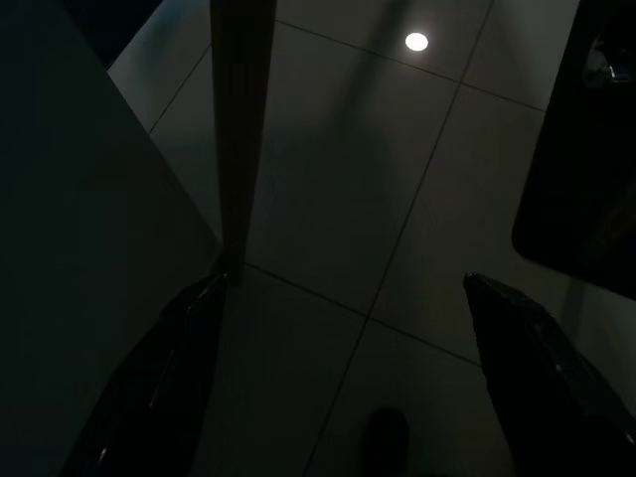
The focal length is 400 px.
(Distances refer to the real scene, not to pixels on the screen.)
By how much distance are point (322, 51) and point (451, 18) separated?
1.048ft

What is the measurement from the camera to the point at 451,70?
89.0cm

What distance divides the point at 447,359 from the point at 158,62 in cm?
87.1

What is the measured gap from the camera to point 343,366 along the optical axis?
2.291 feet

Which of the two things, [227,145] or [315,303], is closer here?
[227,145]

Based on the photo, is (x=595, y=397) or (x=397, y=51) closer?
(x=595, y=397)

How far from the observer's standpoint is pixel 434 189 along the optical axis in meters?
0.81

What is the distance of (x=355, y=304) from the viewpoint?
732mm

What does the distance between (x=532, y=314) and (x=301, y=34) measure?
96.9 cm

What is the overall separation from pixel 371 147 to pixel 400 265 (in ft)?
0.86

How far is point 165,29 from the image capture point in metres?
0.91

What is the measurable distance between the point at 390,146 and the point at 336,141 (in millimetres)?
114

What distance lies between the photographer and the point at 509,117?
0.86 meters

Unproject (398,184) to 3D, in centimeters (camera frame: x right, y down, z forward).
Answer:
(16.7, -11.5, 81.5)

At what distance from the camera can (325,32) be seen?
91.4 centimetres

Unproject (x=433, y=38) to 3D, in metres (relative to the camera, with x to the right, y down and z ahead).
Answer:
(0.269, -0.468, 0.911)

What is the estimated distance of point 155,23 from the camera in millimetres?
920

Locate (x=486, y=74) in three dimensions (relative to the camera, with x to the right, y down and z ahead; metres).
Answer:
(0.381, -0.375, 0.887)

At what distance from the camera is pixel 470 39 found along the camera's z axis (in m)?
0.91

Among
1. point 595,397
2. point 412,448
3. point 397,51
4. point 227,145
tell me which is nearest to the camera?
point 595,397

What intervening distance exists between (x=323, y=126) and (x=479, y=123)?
0.34m

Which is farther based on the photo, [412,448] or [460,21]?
[460,21]

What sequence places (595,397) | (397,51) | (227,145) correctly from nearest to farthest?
(595,397), (227,145), (397,51)
